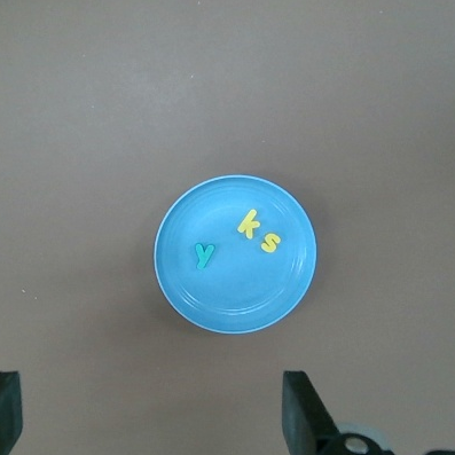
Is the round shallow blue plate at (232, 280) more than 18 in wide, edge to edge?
No

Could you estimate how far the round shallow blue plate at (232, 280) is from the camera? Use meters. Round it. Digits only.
0.56

